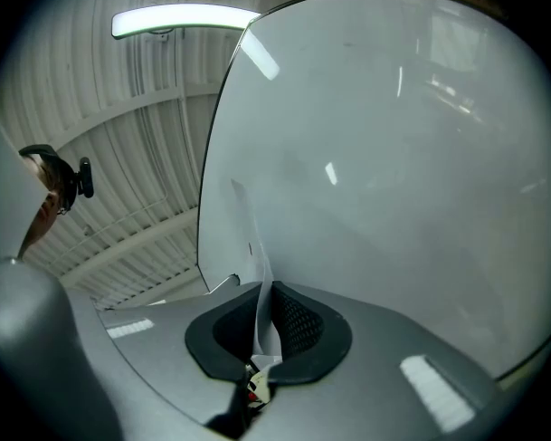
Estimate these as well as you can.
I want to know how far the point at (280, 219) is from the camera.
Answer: approximately 0.227 meters
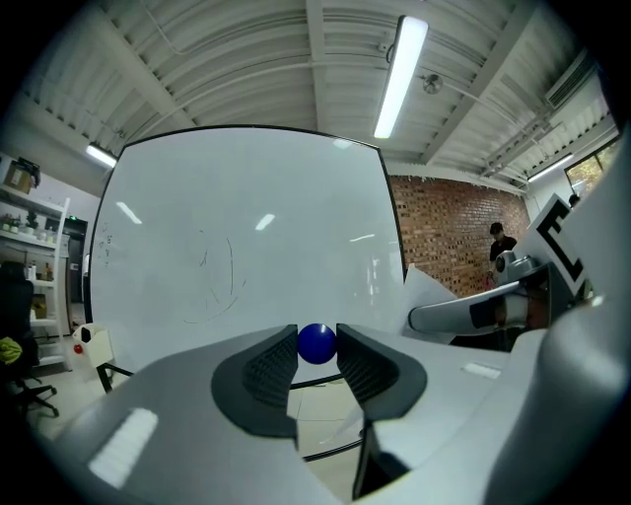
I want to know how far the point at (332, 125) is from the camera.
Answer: approximately 1.406 meters
